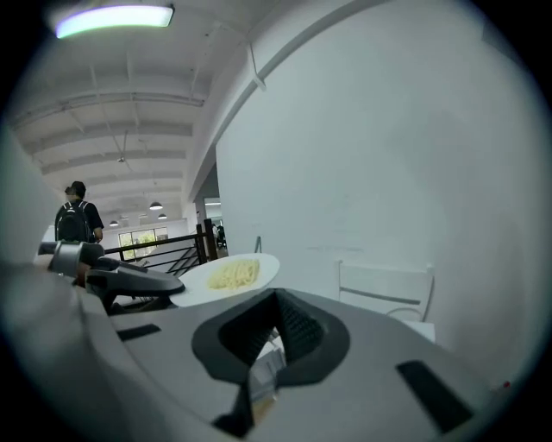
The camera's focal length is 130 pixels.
Could you tell me how far apart point (339,243) and point (202,202) really are? Report lengths in inches. Reply in plain English.
Answer:
~160.1 inches
Is point (272,118) more in the foreground than point (310,153)?
Answer:
no
Along the viewing direction, how far away is point (339,243)? Report lengths in inches. Reply in plain English.
Answer:
It's roughly 20.6 inches from the lens.
Estimate the distance between the camera and point (274,205). Report lengths in inches. Reply in plain English.
Answer:
30.2 inches.
Which is closer: point (339,133), point (202,202)? Reply in plain English.
Answer:
point (339,133)
Please give distance of point (272,118) from point (339,133). Report lengths in inches. Reply in plain English.
Answer:
17.9 inches or so.
What is the depth value of point (339,276)? Report lengths in inches. Reply in plain English.
Answer:
It's 19.4 inches away.
how far point (310,153) from point (274,205)
Report lengths in inches. Reply in plain English.
Answer:
I get 13.8 inches.
